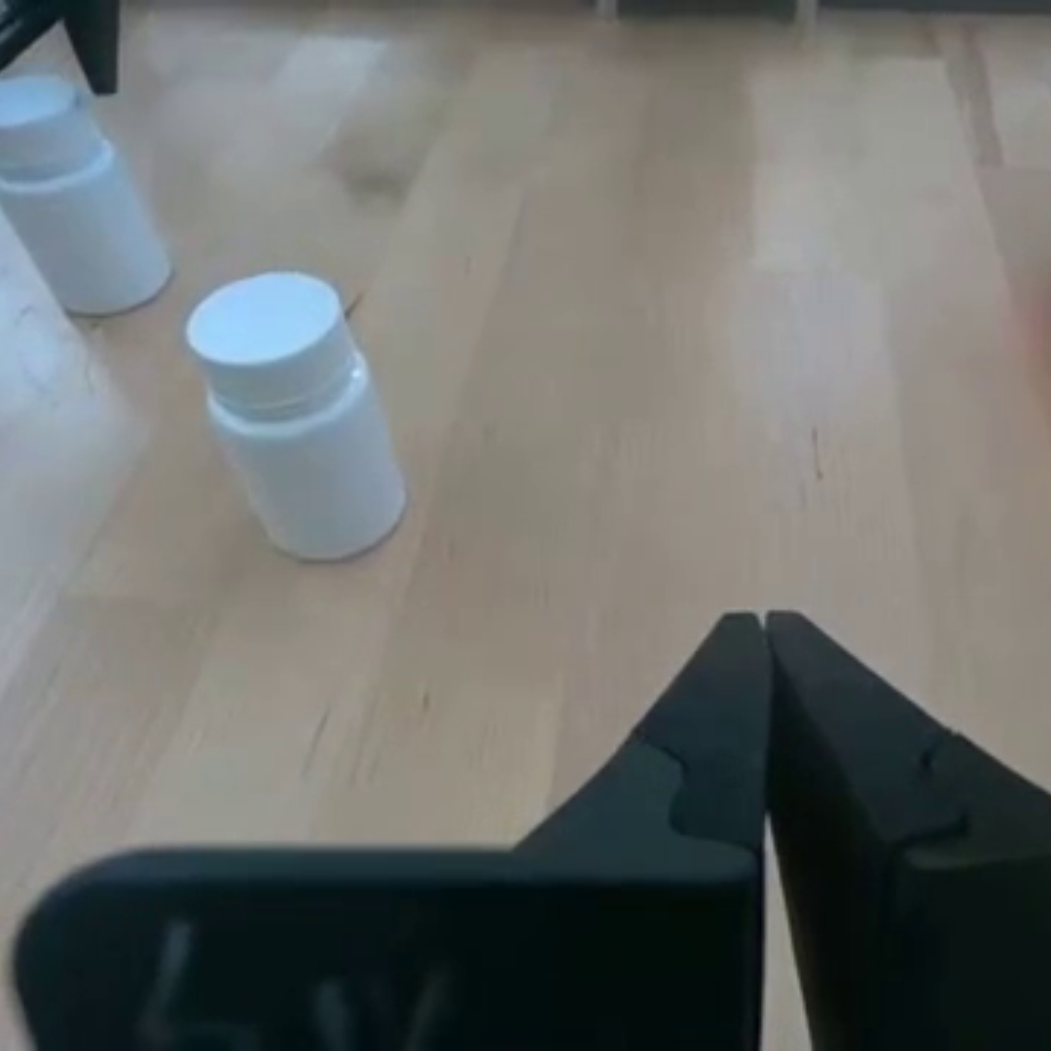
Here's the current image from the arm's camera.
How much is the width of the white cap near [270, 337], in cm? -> approximately 3.4 cm
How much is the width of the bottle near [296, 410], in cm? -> approximately 3.8 cm
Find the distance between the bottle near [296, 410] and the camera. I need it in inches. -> approximately 9.0 in
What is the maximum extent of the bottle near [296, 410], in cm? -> approximately 7.7 cm
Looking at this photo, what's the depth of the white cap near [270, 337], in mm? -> approximately 223 mm
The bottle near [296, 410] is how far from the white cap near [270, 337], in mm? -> approximately 18 mm
